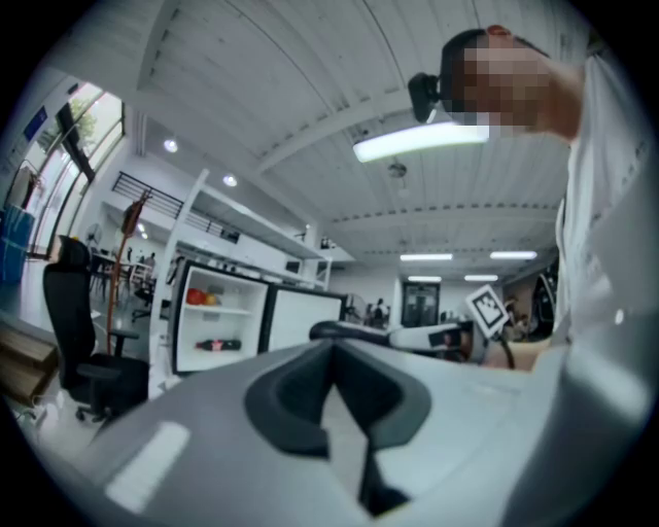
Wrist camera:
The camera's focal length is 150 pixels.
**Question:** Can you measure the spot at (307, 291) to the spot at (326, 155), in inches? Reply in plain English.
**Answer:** The estimated distance from the spot at (326, 155) to the spot at (307, 291) is 68.4 in.

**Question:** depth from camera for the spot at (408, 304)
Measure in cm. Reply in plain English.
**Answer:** Measured from the camera, the spot at (408, 304) is 542.6 cm away.

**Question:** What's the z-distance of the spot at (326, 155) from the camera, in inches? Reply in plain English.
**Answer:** From the lens, the spot at (326, 155) is about 66.7 in away.

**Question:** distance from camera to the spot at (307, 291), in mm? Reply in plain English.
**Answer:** The spot at (307, 291) sits 786 mm from the camera.

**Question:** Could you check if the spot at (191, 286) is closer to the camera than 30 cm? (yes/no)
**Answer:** no

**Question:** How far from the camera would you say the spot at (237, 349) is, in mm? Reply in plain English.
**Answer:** The estimated depth of the spot at (237, 349) from the camera is 724 mm.

